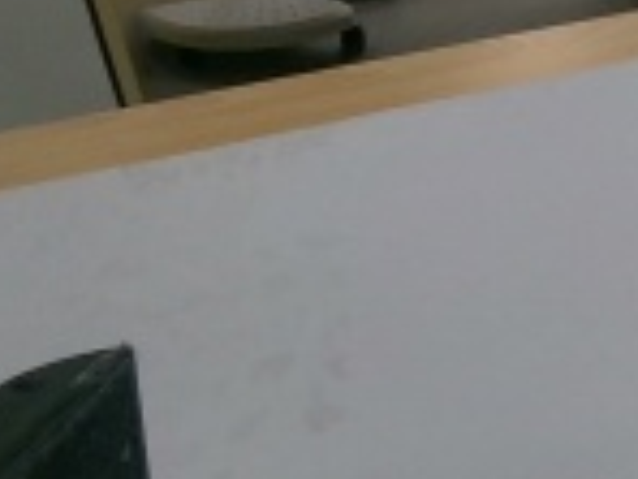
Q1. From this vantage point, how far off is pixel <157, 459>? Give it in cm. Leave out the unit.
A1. 27.5

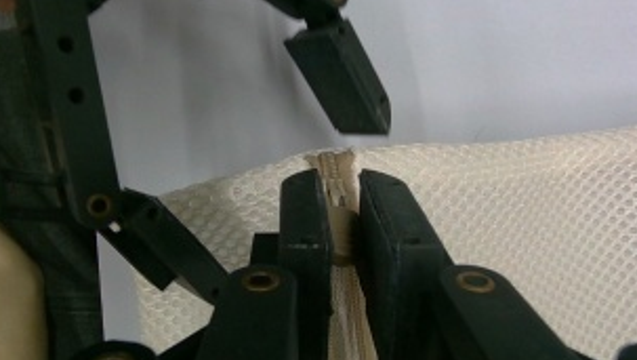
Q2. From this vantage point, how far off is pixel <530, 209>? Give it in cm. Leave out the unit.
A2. 17.2

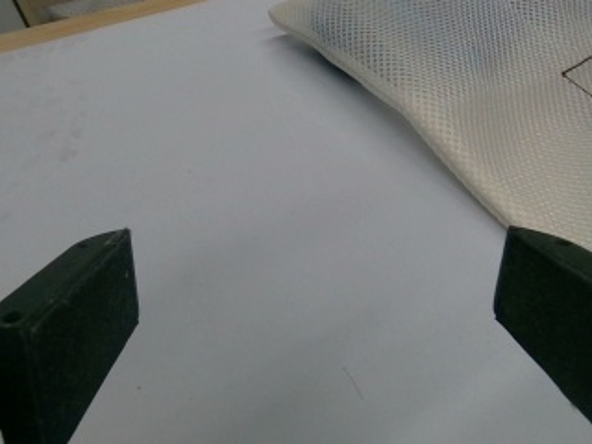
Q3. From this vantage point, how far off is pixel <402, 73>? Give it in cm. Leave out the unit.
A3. 23.9

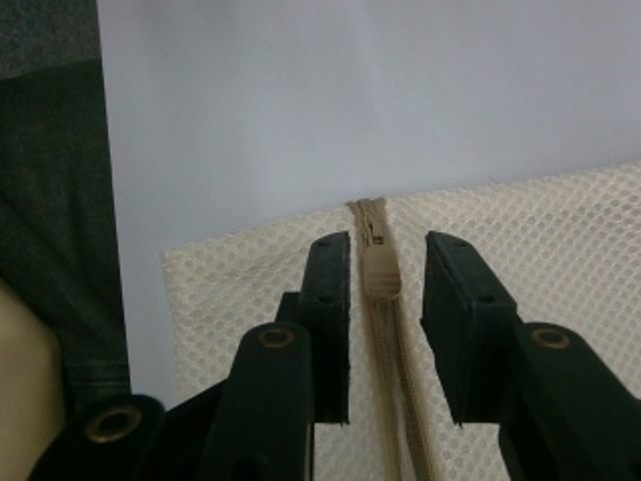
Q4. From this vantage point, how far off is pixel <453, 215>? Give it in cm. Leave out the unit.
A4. 14.6

